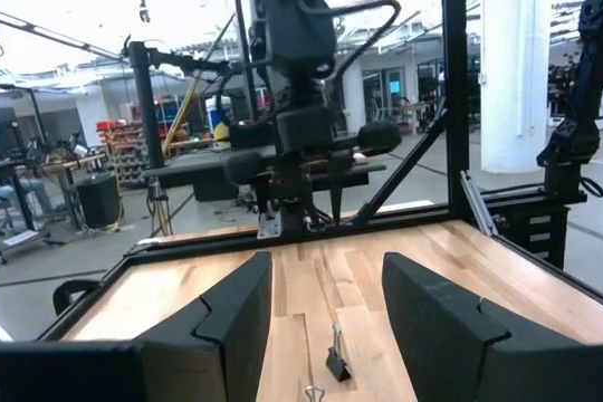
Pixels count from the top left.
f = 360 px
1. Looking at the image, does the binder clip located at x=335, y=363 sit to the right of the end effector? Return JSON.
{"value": true}
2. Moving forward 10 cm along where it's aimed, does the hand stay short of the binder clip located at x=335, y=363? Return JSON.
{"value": true}
